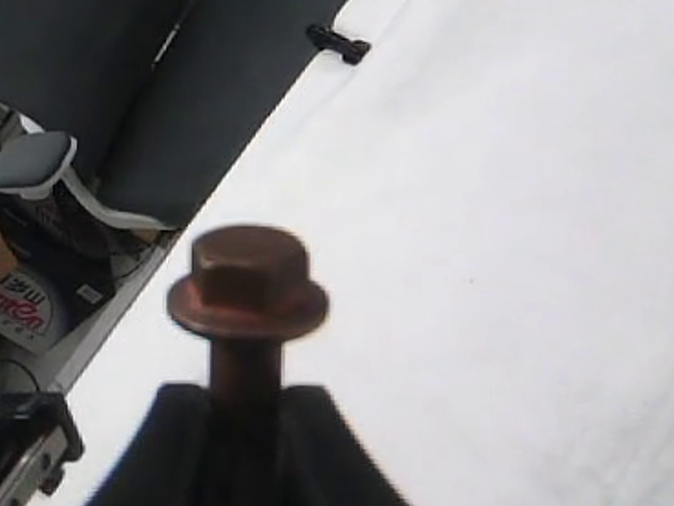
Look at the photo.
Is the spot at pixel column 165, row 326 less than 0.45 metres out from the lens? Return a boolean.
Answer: false
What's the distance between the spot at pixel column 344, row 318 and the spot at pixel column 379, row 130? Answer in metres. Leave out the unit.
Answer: 0.152
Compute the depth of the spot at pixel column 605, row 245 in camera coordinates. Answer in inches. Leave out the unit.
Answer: 19.3
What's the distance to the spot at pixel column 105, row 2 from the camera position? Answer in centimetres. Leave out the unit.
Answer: 148.9
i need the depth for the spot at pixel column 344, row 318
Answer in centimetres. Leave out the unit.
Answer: 56.8
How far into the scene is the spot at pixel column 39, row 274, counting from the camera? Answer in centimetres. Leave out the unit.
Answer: 194.5
